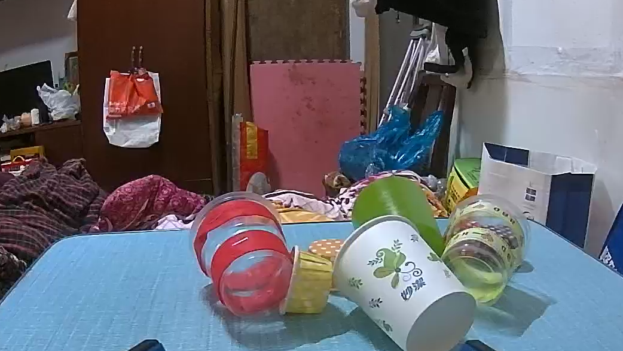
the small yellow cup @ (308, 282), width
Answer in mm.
Around 29 millimeters, I'd say.
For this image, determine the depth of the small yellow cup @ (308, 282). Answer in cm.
Around 29.8 centimeters.
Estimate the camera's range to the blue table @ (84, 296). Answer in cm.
About 33.4 centimeters from the camera.
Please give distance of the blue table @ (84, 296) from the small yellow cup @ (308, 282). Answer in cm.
It's about 19.1 centimeters.
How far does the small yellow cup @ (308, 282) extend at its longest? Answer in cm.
About 4.2 centimeters, I think.
